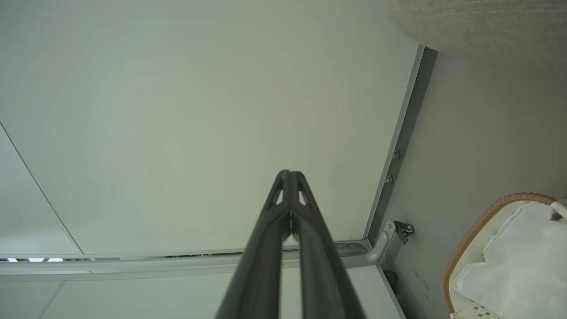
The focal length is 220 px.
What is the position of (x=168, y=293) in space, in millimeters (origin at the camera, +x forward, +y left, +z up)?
(704, 381, -447)

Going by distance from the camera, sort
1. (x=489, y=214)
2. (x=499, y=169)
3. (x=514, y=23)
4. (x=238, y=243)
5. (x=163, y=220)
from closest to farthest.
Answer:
(x=514, y=23)
(x=489, y=214)
(x=499, y=169)
(x=163, y=220)
(x=238, y=243)

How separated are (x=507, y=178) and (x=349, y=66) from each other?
427 millimetres

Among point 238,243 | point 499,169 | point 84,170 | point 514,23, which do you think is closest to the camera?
point 514,23

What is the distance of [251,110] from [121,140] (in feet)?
1.268

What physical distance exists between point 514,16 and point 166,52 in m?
0.615

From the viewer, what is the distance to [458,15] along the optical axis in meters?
0.183

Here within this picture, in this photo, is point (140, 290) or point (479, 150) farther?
point (140, 290)

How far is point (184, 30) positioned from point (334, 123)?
0.462 meters

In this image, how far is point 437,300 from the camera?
0.606 meters

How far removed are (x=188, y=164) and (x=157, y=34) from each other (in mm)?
359

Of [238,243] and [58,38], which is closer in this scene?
[58,38]

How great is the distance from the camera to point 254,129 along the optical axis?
25.33 inches

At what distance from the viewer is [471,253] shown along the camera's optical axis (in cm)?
36.5

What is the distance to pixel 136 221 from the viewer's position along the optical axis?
2.520ft

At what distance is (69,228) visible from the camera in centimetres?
75.4

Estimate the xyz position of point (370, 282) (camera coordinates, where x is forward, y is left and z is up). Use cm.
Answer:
(73.6, -30.1, -42.6)

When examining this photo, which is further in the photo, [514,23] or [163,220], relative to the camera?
[163,220]

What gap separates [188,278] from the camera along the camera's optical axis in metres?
0.745

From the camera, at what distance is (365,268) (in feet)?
2.569

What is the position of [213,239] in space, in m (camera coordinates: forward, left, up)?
(0.848, 0.274, -0.316)

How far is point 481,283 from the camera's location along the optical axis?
0.378 m

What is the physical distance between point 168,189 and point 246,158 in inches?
11.08
